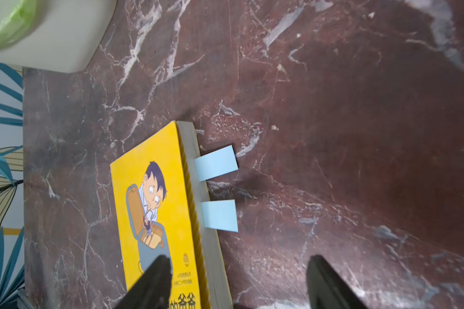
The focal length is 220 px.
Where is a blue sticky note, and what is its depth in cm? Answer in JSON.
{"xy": [220, 212], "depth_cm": 17.5}
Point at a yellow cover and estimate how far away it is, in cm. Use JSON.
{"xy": [150, 190], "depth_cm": 21.9}
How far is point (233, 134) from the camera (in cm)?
18.3
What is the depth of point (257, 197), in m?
0.169
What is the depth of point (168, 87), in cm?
23.2
